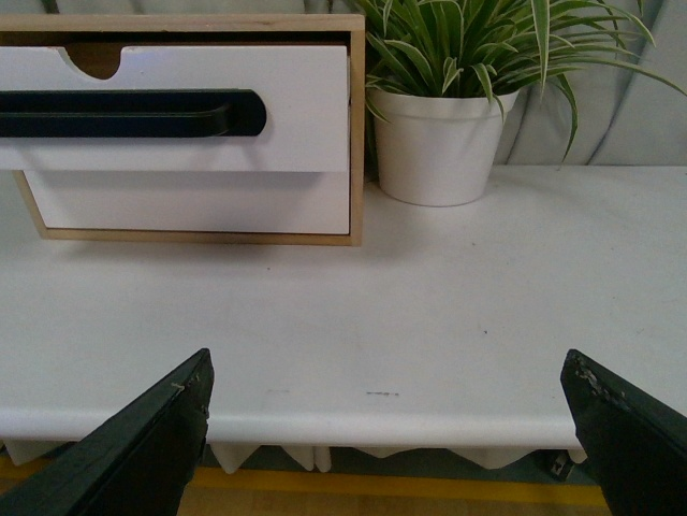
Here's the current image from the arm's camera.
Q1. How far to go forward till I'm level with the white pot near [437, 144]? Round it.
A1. Approx. 0.40 m.

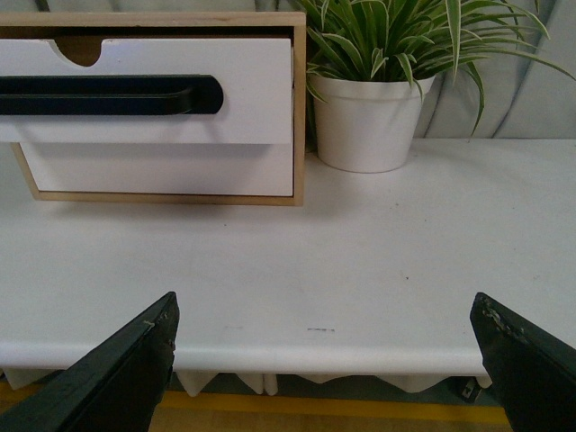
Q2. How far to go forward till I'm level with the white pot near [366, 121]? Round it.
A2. Approx. 0.40 m.

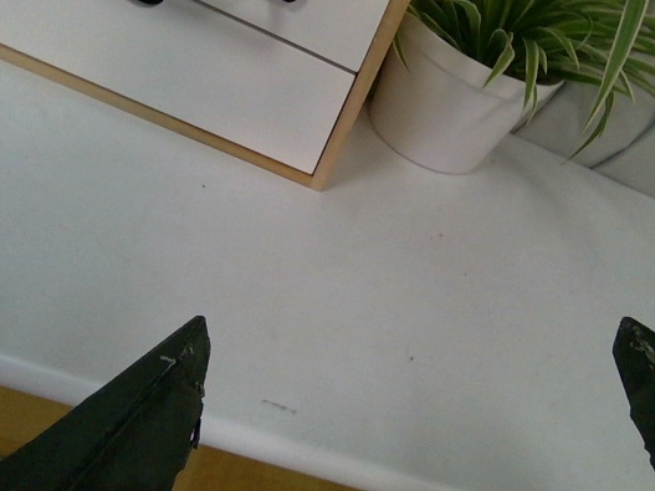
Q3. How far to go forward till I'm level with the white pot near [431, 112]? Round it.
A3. Approx. 0.38 m.

